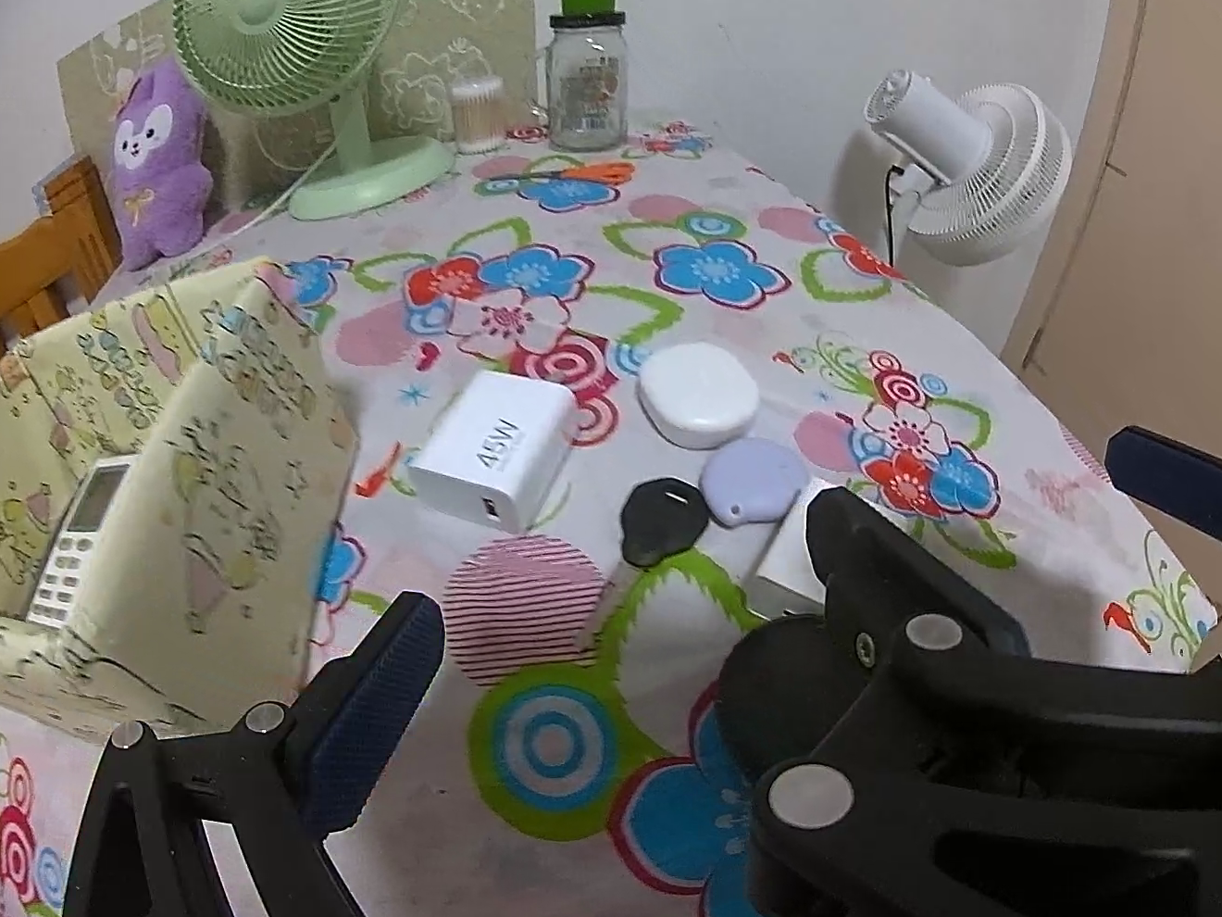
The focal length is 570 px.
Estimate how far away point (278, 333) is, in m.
0.16
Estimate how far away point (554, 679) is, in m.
0.16
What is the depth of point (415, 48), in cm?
46.5
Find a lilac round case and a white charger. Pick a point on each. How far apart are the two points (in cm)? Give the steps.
Lilac round case: at (753, 480), depth ≈ 20.9 cm
White charger: at (495, 450), depth ≈ 19.3 cm
Gap in the image plane ≈ 9.2 cm
Depth gap = 20.9 − 19.3 = 1.6 cm
Straight-line distance = √(gap in the image plane² + depth gap²) = √(9.2² + 1.6²) = 9.3 cm
